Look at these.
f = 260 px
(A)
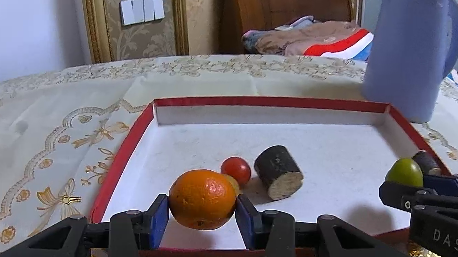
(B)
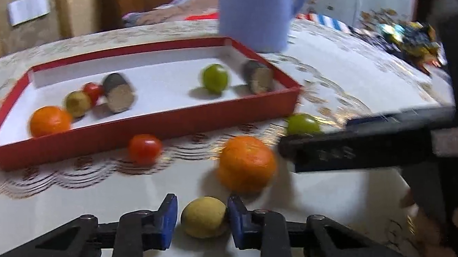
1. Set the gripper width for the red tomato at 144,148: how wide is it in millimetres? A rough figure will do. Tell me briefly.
Maybe 28 millimeters.
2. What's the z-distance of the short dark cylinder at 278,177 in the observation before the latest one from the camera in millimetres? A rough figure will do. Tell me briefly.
About 193 millimeters from the camera.
